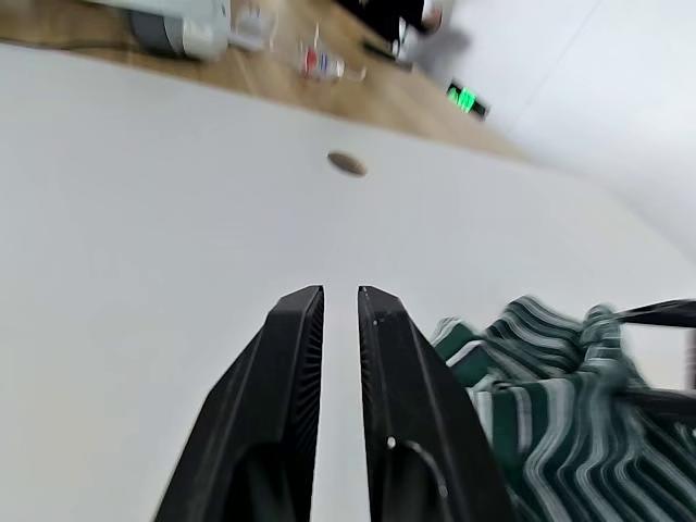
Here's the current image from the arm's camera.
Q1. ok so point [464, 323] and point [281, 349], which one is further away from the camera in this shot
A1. point [464, 323]

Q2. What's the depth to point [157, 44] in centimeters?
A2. 34.1

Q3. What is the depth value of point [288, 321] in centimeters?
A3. 7.2

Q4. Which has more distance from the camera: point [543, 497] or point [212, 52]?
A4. point [212, 52]

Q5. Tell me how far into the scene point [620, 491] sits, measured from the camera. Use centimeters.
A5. 18.6

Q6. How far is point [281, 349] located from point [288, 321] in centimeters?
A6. 0.8

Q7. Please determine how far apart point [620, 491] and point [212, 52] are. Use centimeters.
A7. 52.3

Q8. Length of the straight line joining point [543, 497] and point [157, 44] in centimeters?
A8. 49.7

